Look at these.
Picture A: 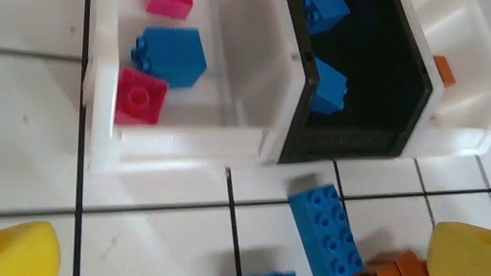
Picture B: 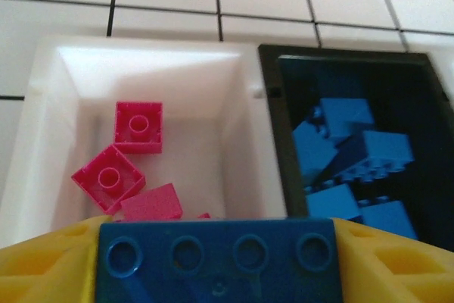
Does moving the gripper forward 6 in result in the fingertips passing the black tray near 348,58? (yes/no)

Yes.

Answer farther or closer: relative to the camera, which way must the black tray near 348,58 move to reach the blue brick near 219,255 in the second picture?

closer

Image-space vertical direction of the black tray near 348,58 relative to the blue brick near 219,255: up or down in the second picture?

up

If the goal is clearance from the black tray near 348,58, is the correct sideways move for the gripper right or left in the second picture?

left

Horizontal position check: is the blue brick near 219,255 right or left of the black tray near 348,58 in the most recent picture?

left

